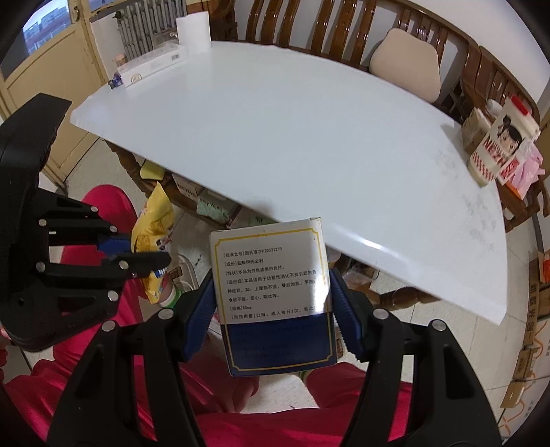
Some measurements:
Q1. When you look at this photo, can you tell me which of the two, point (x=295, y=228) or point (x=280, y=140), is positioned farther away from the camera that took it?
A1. point (x=280, y=140)

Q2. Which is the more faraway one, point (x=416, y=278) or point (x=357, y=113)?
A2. point (x=357, y=113)

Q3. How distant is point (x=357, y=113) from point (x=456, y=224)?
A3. 0.238 metres

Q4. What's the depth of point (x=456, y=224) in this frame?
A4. 0.218 metres

